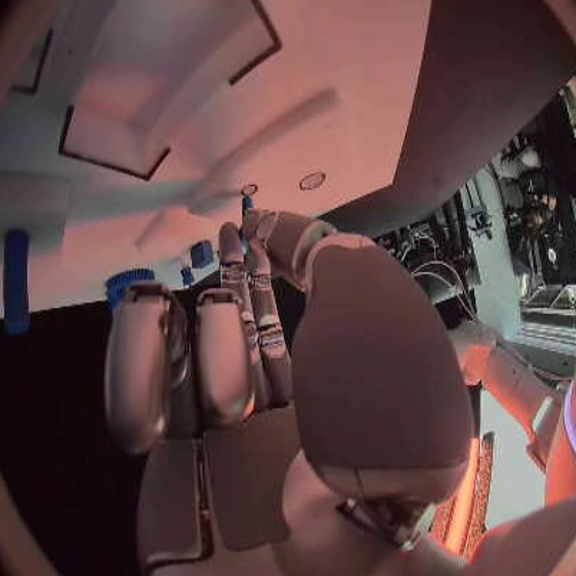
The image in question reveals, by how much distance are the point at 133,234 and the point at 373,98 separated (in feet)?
0.61

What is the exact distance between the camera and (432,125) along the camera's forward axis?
0.11 metres

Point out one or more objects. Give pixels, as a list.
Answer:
- board (323, 66)

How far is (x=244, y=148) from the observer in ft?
0.32

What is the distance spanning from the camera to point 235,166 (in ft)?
0.35

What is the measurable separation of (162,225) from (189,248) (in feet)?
0.18

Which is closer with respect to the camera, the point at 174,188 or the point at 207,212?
the point at 174,188

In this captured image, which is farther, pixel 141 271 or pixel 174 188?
pixel 141 271

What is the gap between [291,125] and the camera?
9.2 cm

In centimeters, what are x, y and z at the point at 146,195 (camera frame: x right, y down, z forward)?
(-8.9, -4.6, 9.8)

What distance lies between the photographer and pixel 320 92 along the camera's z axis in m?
0.08

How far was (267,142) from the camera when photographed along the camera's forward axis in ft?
0.32

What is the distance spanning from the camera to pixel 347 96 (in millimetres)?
82

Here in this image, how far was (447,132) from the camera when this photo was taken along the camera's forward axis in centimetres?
12.1

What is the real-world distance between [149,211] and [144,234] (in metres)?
0.03

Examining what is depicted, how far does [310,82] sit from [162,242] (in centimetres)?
15.8

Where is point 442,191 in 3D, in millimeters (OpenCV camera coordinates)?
(298, -155, 284)

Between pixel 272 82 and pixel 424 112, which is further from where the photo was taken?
pixel 424 112
